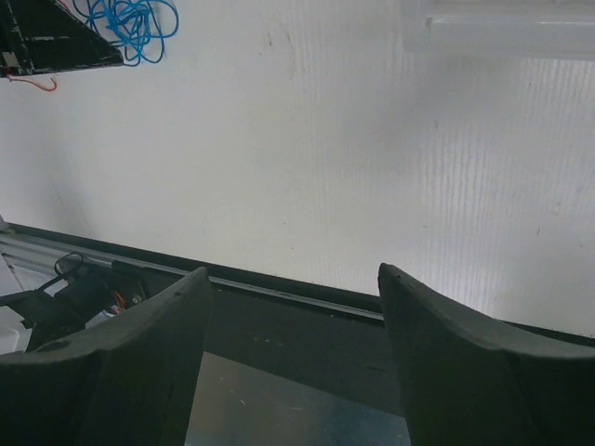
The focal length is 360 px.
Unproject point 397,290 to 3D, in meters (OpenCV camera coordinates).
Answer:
(0.034, 0.021, 0.125)

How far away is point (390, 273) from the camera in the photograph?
0.447ft

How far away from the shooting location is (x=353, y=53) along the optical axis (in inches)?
10.15

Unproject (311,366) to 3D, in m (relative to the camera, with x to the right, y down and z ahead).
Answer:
(0.016, 0.170, 0.443)

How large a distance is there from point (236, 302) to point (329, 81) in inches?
11.32

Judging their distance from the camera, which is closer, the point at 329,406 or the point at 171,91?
the point at 171,91

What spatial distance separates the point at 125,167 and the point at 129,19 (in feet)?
0.539

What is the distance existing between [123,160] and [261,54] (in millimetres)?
228

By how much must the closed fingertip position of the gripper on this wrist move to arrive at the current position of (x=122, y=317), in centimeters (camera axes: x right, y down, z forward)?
(-4.4, 0.5, -5.7)

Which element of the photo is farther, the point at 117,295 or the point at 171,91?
the point at 117,295

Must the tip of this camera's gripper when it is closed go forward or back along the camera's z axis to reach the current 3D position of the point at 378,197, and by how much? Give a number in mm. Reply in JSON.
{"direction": "forward", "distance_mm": 153}

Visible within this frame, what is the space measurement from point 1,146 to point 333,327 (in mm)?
541

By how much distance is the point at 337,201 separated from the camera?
0.323 m

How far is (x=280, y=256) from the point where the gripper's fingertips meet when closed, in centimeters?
23.6

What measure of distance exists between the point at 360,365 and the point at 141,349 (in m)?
0.361

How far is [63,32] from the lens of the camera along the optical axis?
0.925 feet

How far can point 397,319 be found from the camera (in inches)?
4.91

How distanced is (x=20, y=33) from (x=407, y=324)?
1.051ft

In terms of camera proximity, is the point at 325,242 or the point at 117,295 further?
the point at 117,295

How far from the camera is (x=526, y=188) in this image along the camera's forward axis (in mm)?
250

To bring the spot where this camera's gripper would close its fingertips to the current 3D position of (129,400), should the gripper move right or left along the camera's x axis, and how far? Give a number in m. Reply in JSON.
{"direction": "left", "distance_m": 0.035}

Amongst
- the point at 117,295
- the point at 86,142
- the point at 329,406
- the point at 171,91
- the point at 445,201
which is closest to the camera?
the point at 445,201

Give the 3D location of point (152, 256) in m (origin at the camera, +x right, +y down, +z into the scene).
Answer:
(-0.197, 0.039, 0.489)

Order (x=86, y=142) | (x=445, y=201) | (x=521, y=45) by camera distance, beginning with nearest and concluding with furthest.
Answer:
(x=521, y=45), (x=445, y=201), (x=86, y=142)

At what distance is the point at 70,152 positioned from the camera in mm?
459

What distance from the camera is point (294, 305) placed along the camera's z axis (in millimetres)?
410

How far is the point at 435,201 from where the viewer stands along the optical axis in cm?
28.3
